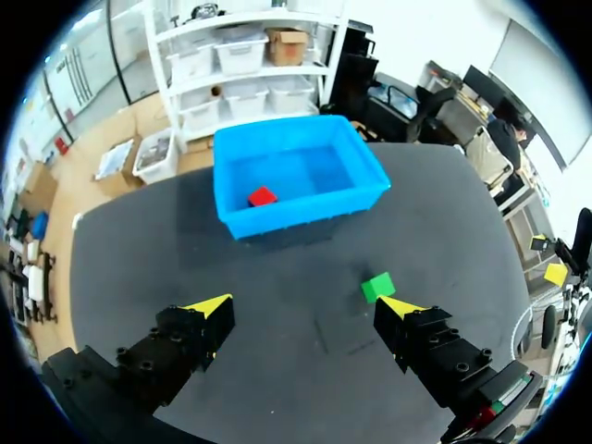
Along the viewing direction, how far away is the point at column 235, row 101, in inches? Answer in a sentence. The point at column 235, row 101 sits 41.0 inches from the camera.
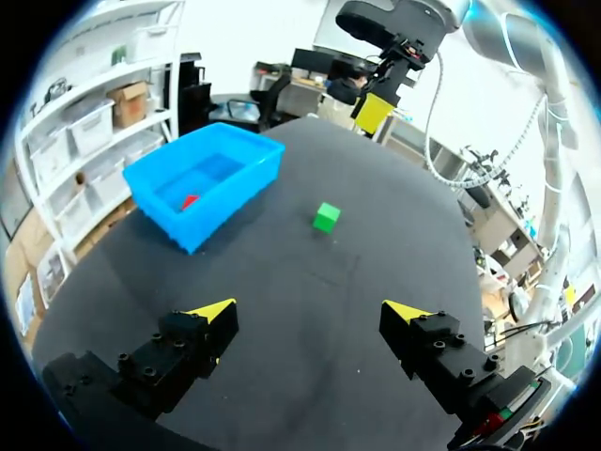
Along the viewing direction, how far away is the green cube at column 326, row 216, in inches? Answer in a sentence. The green cube at column 326, row 216 sits 11.4 inches from the camera.
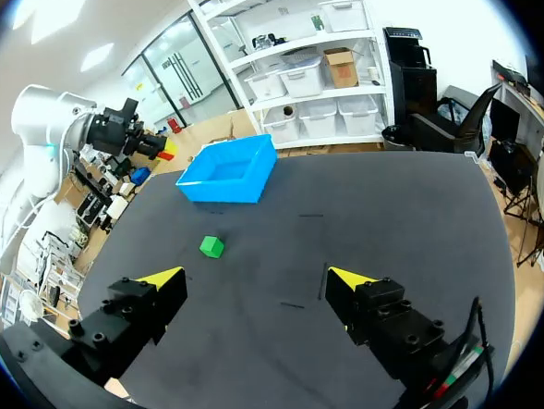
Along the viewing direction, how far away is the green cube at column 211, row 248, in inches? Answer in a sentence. The green cube at column 211, row 248 sits 13.3 inches from the camera.
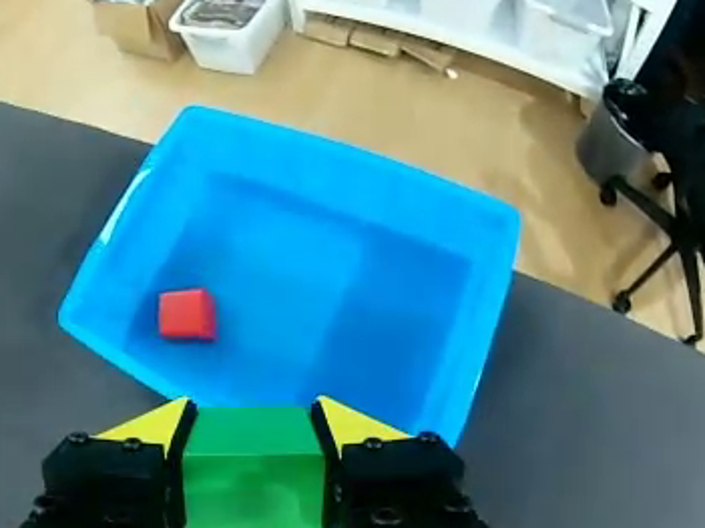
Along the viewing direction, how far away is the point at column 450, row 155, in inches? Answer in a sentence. The point at column 450, row 155 sits 46.7 inches from the camera.
